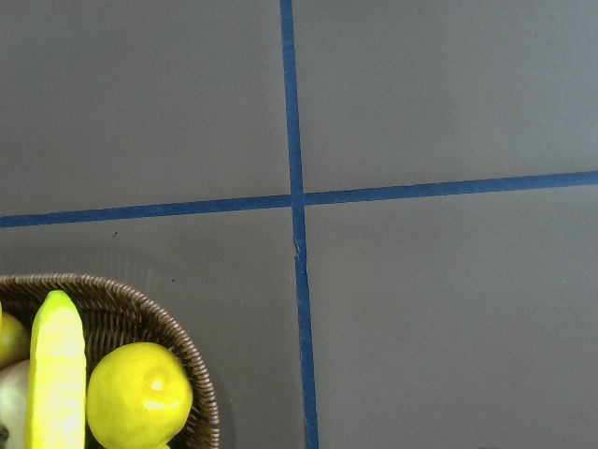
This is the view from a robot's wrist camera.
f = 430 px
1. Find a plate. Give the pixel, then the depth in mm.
not in the image
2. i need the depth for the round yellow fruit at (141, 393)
approximately 289 mm
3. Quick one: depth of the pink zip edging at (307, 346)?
not in the image
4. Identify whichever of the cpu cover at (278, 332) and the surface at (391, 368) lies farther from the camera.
not found
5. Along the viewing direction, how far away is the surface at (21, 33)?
approximately 381 mm
